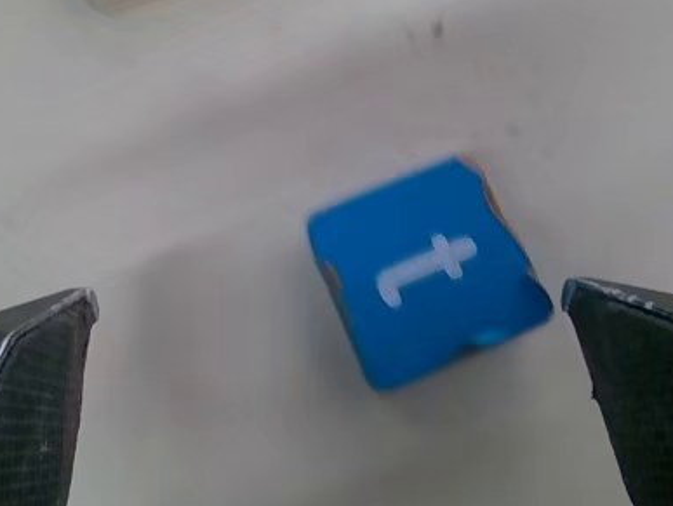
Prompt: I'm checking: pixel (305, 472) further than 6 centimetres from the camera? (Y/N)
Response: Y

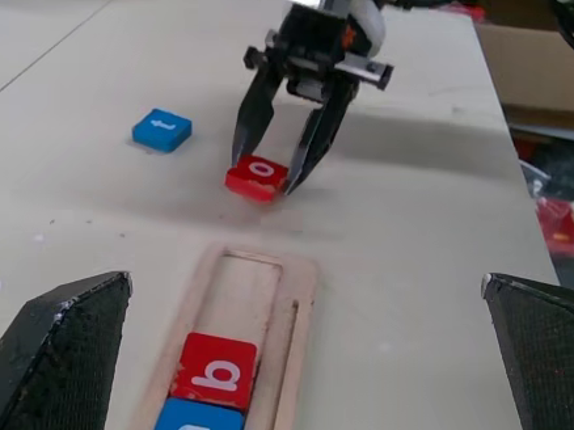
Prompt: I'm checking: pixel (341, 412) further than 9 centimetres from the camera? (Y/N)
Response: Y

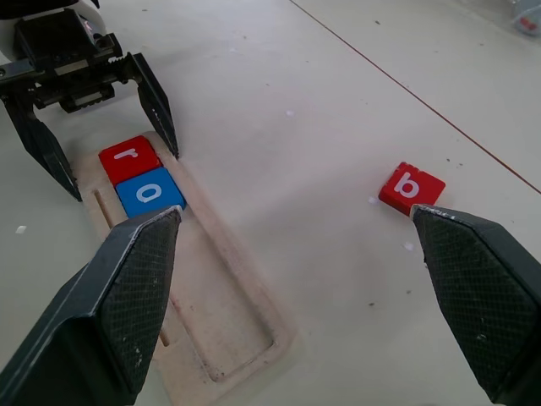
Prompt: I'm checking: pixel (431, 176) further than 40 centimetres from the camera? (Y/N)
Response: N

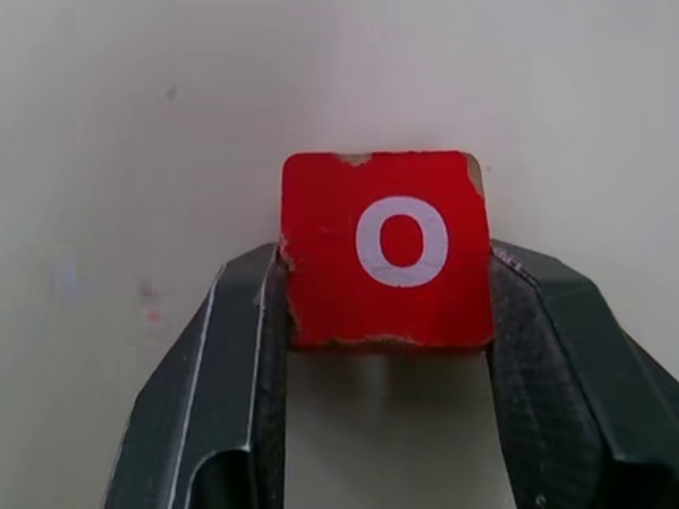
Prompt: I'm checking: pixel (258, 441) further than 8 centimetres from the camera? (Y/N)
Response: N

